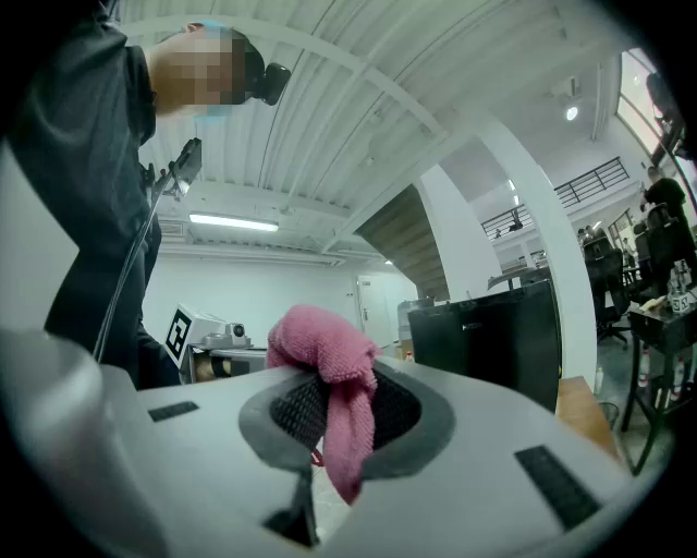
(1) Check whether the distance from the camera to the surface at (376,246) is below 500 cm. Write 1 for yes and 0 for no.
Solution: 1
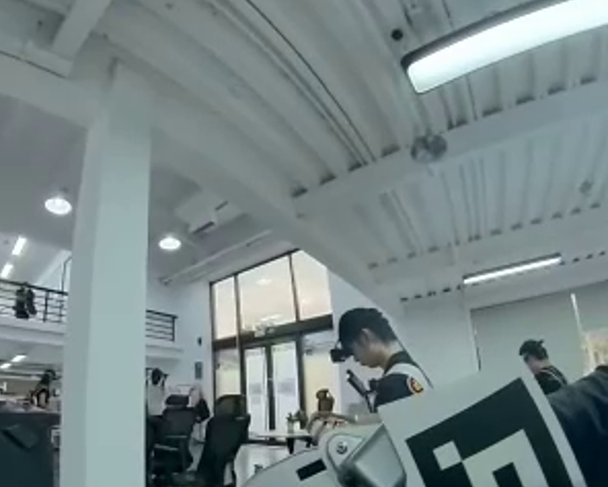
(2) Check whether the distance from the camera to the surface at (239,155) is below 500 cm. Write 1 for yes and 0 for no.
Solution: 1
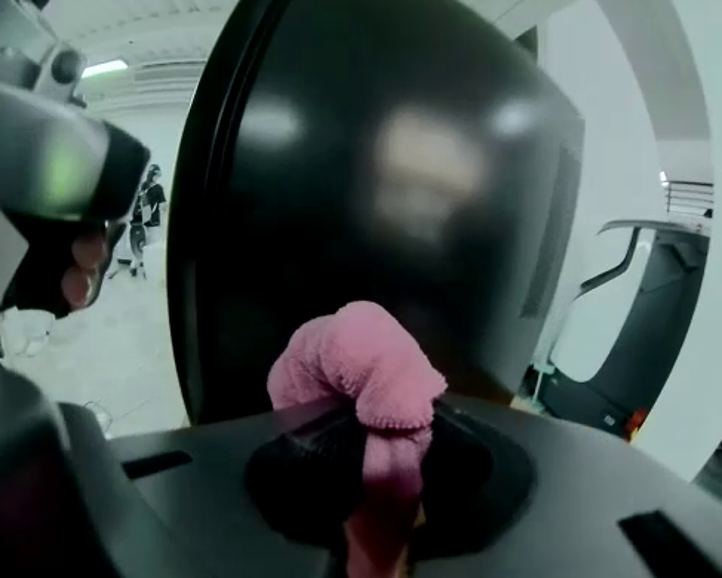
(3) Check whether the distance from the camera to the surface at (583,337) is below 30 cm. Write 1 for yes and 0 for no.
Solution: 0
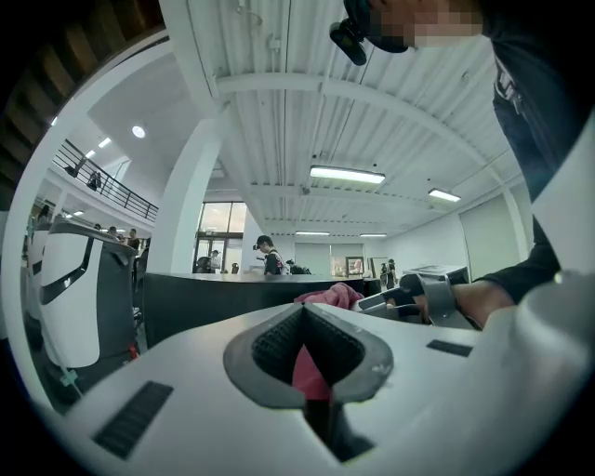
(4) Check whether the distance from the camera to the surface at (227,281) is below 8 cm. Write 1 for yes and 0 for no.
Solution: 0
